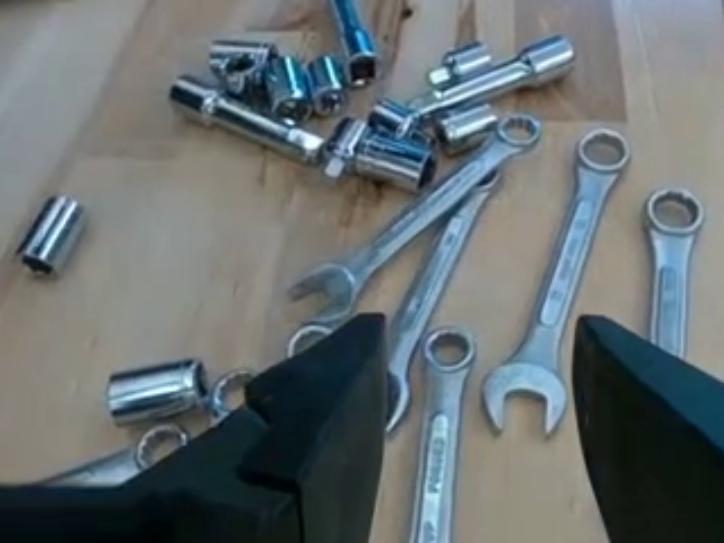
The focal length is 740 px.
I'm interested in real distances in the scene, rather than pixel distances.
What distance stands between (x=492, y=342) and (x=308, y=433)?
0.550 ft

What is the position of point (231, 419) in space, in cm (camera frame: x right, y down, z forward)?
(-1.3, 1.5, 7.4)

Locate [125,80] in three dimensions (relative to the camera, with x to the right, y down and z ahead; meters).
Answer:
(-0.106, -0.086, 0.329)

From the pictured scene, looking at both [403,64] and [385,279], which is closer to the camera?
[385,279]

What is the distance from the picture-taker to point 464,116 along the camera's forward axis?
0.887 ft

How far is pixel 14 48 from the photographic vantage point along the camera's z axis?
0.35m

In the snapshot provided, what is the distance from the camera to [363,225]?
265mm

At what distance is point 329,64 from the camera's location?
29.8cm

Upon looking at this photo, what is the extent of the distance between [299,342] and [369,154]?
0.07m

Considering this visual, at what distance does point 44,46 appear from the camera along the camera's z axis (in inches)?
13.82

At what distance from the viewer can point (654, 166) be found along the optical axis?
26.5cm

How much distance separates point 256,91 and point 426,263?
110 millimetres

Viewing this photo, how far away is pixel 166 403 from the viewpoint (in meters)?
0.22

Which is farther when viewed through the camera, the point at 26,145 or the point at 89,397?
the point at 26,145

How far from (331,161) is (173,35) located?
0.13m

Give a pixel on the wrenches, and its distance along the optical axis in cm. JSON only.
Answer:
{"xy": [569, 277], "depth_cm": 23.9}

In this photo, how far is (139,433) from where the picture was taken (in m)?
0.23

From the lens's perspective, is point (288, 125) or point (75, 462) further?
point (288, 125)
